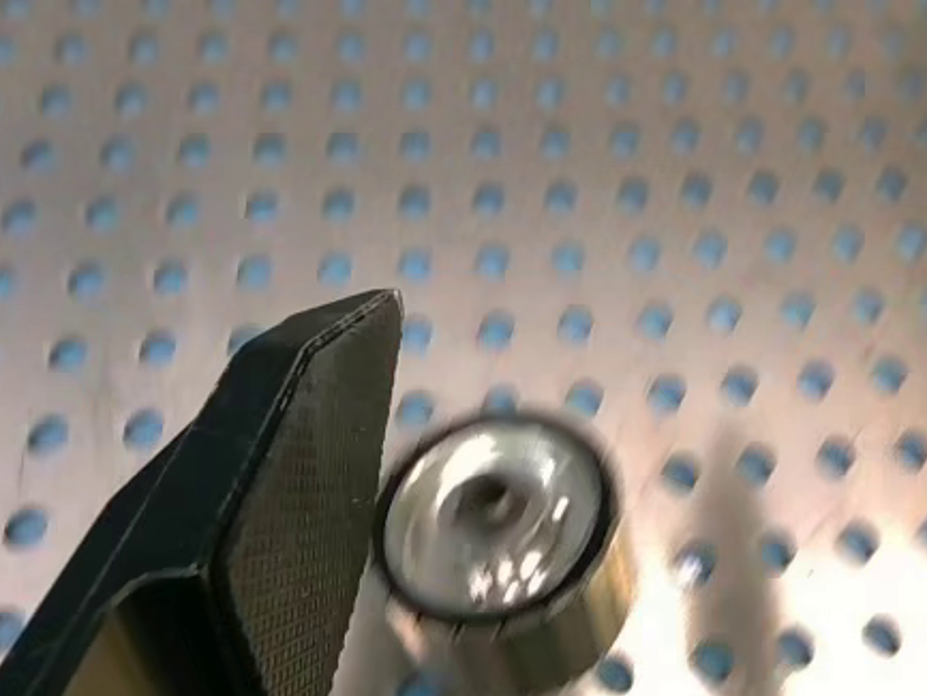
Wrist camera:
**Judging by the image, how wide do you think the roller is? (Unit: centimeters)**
3.8

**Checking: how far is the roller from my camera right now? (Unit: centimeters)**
10.5

